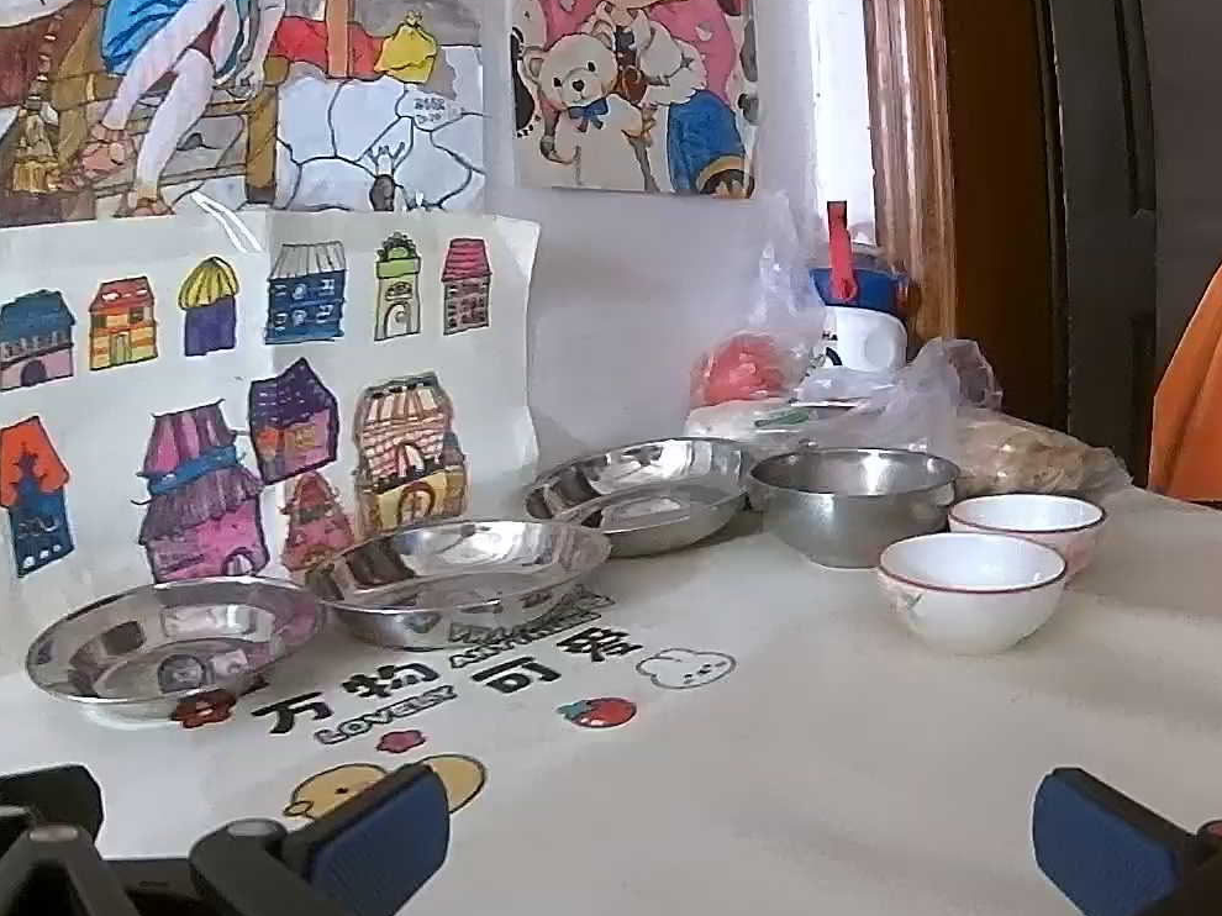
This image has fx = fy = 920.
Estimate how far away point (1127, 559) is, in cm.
51.2
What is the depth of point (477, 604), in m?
0.426
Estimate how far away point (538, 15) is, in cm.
56.9
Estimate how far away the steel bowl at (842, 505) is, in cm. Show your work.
True size: about 10.9 cm
Opposite edges: (757, 507), (948, 507)
Apparent size = 948 - 757 = 191 px
Depth = focal length * true size / apparent size = 920 * 10.9 / 191 = 52.5 cm
